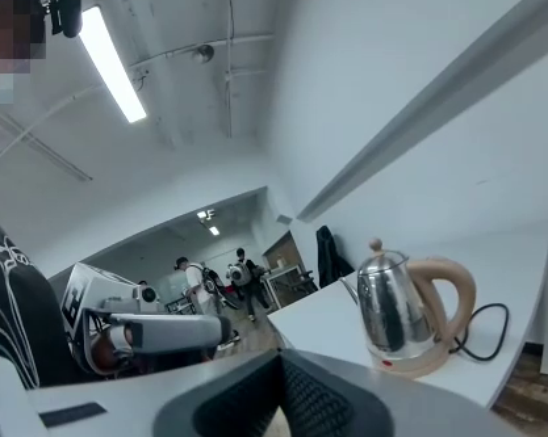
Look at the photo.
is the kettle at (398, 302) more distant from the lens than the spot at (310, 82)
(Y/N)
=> N.
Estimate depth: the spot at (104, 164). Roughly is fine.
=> Approximately 8 ft.
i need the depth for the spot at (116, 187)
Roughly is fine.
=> Approximately 8 ft.
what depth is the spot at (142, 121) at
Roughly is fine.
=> Approximately 8 ft.
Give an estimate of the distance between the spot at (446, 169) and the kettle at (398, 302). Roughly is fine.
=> Approximately 3 ft.
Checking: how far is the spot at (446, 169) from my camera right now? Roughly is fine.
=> Approximately 3 ft.
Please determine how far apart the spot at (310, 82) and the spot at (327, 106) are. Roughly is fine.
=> Approximately 1 ft.
